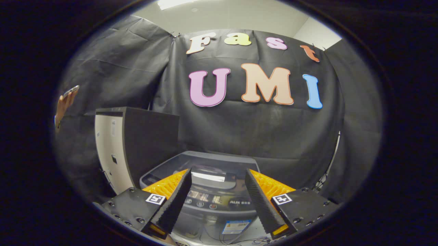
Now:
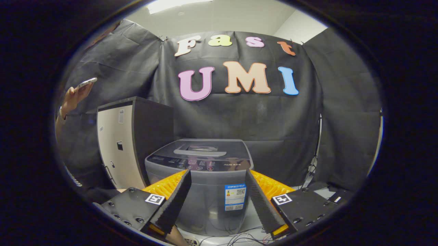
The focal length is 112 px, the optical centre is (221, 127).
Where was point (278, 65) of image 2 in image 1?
[303, 72]
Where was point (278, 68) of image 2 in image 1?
[303, 76]
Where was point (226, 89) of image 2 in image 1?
[243, 97]
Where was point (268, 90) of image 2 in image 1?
[291, 101]
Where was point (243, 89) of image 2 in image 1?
[262, 98]
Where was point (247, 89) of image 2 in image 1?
[267, 99]
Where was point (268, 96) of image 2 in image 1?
[289, 108]
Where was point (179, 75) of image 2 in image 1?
[190, 75]
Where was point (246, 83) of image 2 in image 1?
[266, 91]
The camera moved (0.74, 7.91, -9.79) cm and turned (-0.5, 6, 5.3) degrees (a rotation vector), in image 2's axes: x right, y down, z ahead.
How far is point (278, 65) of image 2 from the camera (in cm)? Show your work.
In image 1: (303, 72)
Lens distortion: too large to triangulate
Depth ≈ 67.2 cm
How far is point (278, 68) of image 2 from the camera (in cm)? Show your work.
In image 1: (303, 76)
Lens distortion: too large to triangulate
Depth ≈ 67.2 cm
